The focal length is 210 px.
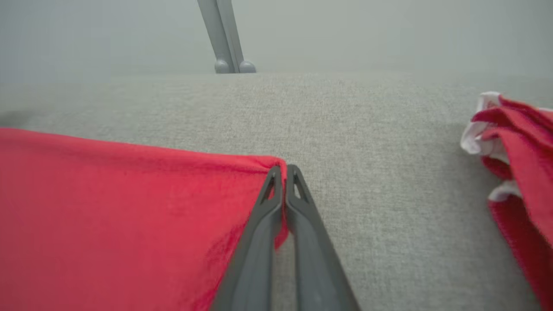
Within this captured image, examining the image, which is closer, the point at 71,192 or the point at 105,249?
the point at 105,249

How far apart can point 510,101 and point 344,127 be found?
0.097m

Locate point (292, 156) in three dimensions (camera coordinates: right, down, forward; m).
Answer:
(0.012, 0.001, 0.153)

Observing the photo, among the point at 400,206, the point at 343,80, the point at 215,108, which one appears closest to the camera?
the point at 400,206

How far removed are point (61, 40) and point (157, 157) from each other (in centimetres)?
74.4

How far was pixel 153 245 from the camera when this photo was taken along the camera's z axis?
0.112m

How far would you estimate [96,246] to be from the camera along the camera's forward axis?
0.114 m

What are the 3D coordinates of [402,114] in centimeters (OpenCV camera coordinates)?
(10.6, -3.4, 17.6)

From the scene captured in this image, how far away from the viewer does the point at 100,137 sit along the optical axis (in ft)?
0.605

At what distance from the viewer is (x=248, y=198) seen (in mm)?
122

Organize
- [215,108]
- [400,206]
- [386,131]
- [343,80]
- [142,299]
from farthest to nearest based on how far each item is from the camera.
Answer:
[343,80] > [215,108] > [386,131] > [400,206] > [142,299]

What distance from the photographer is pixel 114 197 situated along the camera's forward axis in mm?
132

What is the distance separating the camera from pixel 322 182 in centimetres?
13.7

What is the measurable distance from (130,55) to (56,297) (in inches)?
25.81

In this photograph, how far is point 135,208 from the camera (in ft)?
0.414

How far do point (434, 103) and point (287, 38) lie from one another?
0.379 m

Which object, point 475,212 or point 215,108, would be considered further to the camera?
point 215,108

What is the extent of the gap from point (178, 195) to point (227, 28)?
1.556ft

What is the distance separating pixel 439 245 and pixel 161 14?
63.4 cm

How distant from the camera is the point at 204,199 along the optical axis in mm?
126

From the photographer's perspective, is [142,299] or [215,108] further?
[215,108]

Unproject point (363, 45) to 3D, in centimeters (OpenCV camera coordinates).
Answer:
(19.0, -23.9, 45.7)

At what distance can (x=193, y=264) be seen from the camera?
105 millimetres
